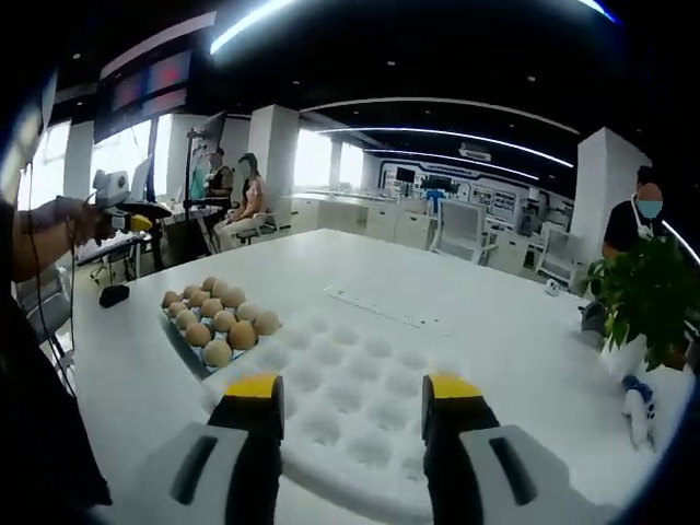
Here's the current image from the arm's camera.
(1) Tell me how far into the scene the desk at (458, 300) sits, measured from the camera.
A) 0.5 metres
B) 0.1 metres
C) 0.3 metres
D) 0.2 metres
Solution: A
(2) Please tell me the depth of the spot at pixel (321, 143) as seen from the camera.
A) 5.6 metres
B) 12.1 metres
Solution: A
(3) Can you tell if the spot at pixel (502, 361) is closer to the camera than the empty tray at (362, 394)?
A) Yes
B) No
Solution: B
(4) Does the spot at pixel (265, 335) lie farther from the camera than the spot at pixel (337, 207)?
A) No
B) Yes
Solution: A
